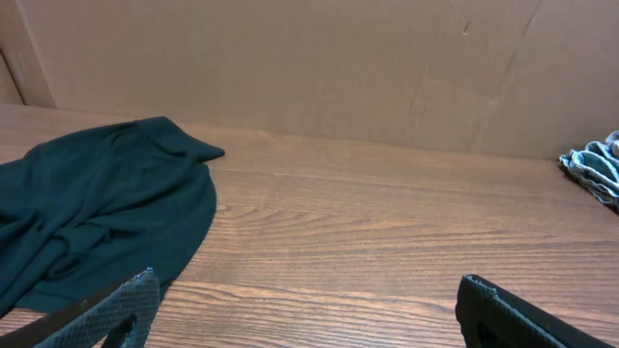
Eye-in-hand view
> how far left-right is the fabric located at (108, 199) relative to the hand
Give it in m. Roughly is fine. Return JSON. Use signs: + is left.
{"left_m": 0.23}
